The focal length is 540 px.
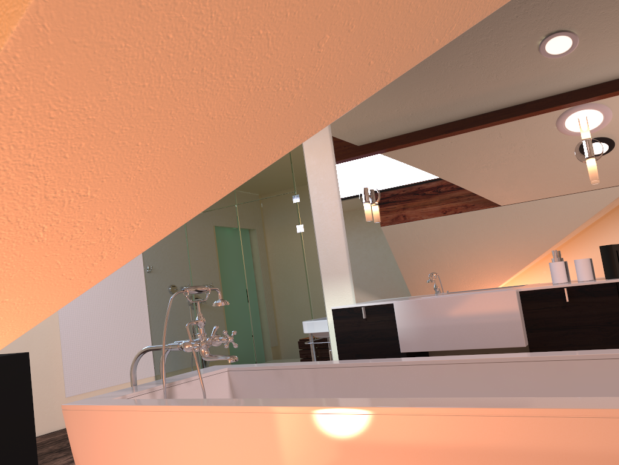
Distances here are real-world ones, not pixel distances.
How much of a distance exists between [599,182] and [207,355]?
2148 mm

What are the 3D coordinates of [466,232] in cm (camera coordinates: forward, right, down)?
(307, 90, -12)

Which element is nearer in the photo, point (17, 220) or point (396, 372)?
point (17, 220)

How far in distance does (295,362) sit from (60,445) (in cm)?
284

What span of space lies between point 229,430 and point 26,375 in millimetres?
2541

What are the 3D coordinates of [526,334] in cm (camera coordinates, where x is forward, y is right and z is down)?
(256, 104, 38)

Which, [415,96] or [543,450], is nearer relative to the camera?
[543,450]

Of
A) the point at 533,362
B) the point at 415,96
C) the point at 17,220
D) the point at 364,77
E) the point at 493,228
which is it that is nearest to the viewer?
the point at 17,220

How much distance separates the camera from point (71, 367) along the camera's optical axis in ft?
16.2

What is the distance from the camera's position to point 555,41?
2.89 metres

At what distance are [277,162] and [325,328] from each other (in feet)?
6.33

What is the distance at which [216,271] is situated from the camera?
5.35 metres

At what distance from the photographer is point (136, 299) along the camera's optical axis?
571 cm

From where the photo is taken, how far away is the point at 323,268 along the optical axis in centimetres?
355

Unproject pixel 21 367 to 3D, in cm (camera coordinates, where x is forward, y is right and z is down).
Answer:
(341, -183, 72)

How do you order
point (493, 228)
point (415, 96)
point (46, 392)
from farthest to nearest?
point (46, 392)
point (415, 96)
point (493, 228)

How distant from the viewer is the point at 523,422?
1096mm

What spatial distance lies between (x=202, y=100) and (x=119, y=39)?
15 cm

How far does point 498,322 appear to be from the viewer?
2558mm

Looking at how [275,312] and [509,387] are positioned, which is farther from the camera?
[275,312]

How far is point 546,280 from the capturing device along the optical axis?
2.86 m

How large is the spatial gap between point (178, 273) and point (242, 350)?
1105 mm

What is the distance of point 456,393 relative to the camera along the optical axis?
73.2 inches
